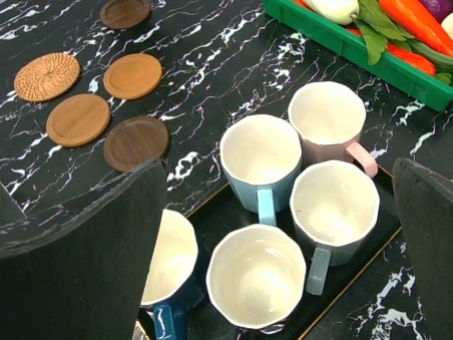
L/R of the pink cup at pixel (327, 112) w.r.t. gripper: right
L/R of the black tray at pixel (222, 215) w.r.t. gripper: left
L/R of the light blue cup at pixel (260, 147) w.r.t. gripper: left
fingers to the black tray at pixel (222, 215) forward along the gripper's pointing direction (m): 0.136
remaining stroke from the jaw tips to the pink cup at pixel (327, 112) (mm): 211
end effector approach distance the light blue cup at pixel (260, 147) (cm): 16.8
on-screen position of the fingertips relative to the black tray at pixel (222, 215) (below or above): above
